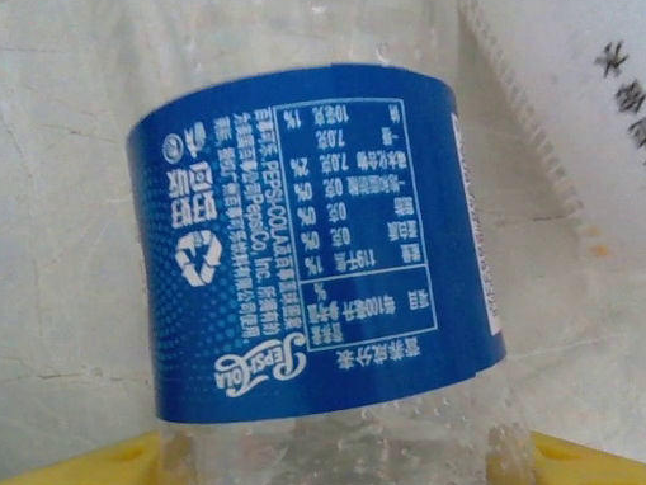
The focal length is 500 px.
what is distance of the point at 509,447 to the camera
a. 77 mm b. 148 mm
a
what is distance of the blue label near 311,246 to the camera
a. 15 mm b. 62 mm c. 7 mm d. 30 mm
b
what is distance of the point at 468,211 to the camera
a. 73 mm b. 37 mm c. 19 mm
a
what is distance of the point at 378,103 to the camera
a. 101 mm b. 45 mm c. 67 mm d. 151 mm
c
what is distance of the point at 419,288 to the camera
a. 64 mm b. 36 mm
a
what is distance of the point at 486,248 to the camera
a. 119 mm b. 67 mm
a
